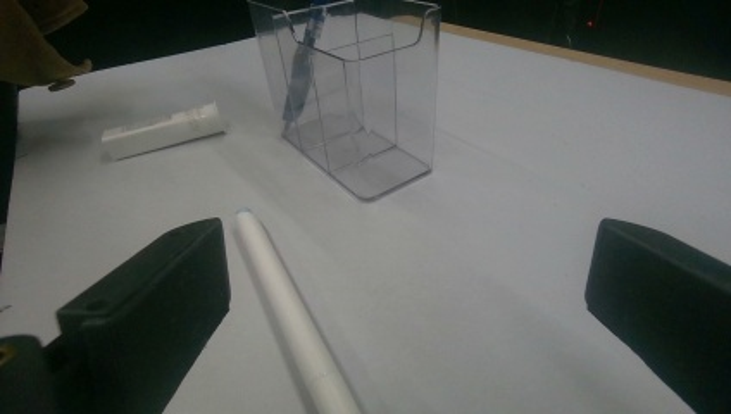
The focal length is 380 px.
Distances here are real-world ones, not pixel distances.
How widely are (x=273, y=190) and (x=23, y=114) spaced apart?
0.333m

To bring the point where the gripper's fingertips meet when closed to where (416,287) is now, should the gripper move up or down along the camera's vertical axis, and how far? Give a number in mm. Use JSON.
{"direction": "down", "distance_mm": 32}

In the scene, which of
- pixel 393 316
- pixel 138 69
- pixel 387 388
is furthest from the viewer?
pixel 138 69

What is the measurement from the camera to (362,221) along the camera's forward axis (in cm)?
21.9

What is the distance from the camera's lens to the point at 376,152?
0.707 feet

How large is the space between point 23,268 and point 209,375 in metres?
0.143

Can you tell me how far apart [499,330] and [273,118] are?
266 millimetres

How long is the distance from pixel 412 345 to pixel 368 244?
6.4cm

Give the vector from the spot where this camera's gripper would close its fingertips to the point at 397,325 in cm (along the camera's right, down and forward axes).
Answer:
(0.5, 4.5, 5.0)

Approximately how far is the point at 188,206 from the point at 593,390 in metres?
0.235

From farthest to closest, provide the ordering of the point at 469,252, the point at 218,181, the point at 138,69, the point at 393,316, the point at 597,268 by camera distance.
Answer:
1. the point at 138,69
2. the point at 218,181
3. the point at 469,252
4. the point at 393,316
5. the point at 597,268

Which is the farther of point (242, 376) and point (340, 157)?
point (340, 157)

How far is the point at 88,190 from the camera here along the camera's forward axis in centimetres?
26.6

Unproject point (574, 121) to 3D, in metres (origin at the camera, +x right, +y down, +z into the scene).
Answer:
(0.167, -0.068, 0.296)

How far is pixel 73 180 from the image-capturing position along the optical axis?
0.278 meters

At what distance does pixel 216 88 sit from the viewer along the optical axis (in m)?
0.412

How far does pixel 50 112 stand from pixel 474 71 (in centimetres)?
44.6

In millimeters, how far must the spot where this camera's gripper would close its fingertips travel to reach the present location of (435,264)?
84

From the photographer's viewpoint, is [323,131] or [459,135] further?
[459,135]

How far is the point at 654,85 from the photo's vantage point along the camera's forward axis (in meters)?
0.337

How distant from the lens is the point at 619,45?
1.702 metres

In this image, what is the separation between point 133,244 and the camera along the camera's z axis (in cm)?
21.7

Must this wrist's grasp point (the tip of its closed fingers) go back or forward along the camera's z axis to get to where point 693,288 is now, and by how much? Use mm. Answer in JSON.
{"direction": "back", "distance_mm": 48}

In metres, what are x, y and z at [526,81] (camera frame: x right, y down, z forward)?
(0.157, -0.122, 0.364)

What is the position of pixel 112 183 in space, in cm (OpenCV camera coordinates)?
(-18.3, -1.7, 27.1)

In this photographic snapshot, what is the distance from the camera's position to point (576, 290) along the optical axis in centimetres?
17.0

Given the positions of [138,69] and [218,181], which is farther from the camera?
[138,69]
